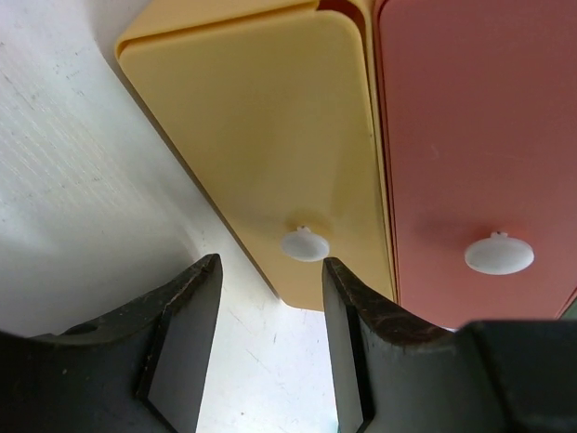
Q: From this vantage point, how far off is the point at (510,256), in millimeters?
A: 128 mm
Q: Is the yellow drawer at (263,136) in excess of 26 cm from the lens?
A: Nope
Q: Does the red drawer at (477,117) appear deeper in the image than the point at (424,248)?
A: Nope
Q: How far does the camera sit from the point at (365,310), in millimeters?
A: 87 mm
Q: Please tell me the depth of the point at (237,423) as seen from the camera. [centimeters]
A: 19.0 cm
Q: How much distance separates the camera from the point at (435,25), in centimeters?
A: 7.7 cm
